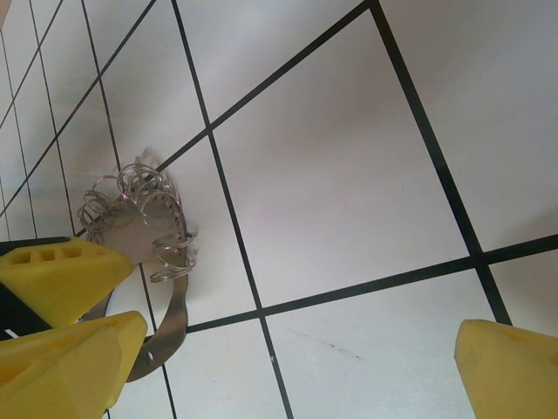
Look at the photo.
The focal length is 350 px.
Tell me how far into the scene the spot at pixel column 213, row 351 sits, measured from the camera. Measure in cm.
19.2
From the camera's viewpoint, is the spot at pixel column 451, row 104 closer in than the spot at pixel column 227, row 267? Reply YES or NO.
YES.
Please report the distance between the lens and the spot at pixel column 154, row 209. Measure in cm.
22.0
